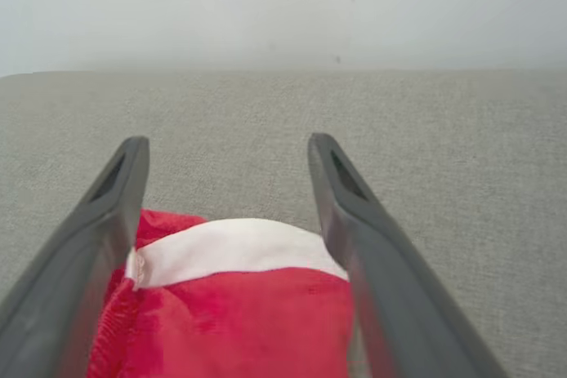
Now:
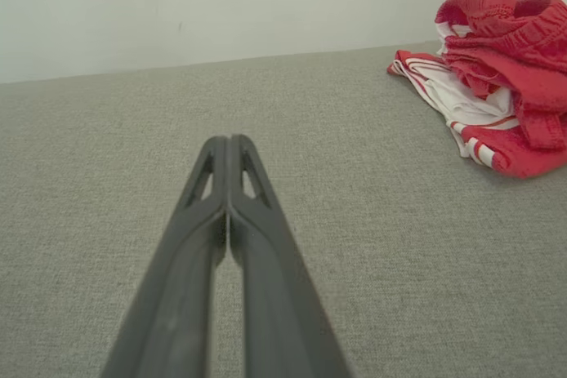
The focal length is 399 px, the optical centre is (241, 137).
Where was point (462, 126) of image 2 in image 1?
out of view
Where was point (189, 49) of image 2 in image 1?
[363, 31]
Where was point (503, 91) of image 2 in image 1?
out of view
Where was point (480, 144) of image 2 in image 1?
out of view
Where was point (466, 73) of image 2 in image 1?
out of view
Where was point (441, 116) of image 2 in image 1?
out of view
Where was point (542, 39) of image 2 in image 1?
out of view
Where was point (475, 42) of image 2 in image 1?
out of view
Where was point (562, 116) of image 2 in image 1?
out of view
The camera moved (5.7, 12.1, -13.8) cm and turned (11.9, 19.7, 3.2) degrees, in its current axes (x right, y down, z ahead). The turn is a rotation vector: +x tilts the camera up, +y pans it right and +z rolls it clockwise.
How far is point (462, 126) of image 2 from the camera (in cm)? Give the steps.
Same point in image 1: out of view, so can't triangulate
Estimated depth ≈ 28.2 cm
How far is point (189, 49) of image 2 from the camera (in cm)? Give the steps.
Same point in image 1: (363, 31)
Lens distortion: small
Without the rotation = (363, 31) rotated by (-11.9, -19.7, -3.2) degrees = (217, 117)
Disparity in y = 117 − 49 = 68 px
Pixels from centre = 117 − 137 = -20 px
Depth = (focal length × move down − pixels from centre × move ahead) ÷ disparity = (399 × 12.1 − (-20) × (-13.8)) ÷ 68 = (4827.9 − 276) ÷ 68 = 4551.9 ÷ 68 = 66.9 cm
